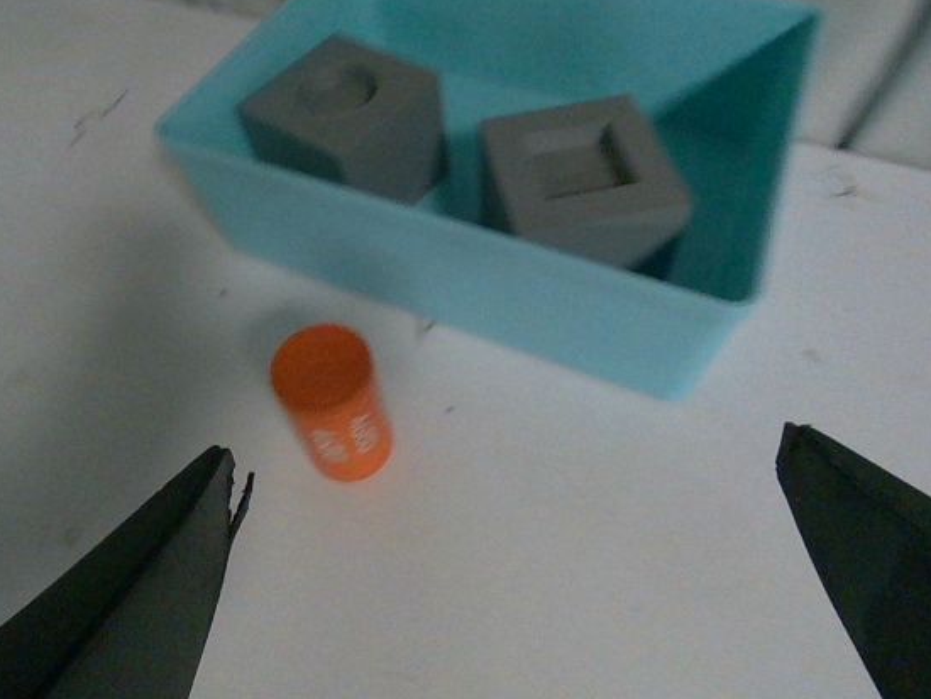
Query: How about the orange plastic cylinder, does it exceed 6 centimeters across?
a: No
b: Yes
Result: a
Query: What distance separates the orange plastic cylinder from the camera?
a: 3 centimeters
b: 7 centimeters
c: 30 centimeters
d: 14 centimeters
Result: c
